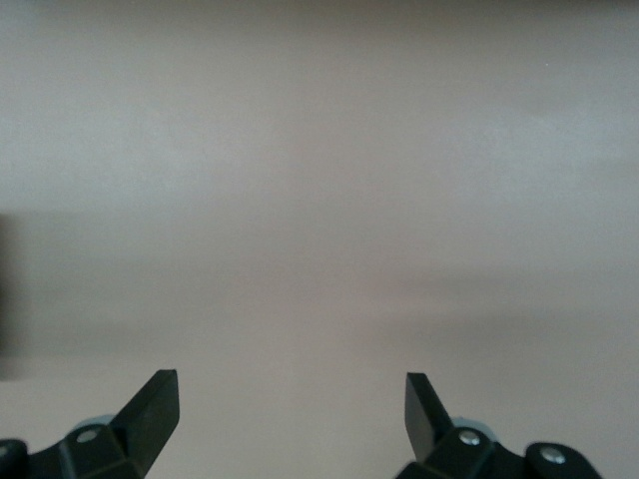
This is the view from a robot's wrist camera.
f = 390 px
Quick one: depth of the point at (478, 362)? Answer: Around 586 mm.
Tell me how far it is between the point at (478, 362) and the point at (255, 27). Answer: Around 587 mm.
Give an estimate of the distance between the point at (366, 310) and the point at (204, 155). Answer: Around 326 mm.
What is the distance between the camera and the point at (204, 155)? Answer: Around 546 mm.
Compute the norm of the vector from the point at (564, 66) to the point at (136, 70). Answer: Around 605 mm.
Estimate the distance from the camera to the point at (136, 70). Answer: Around 533 mm.
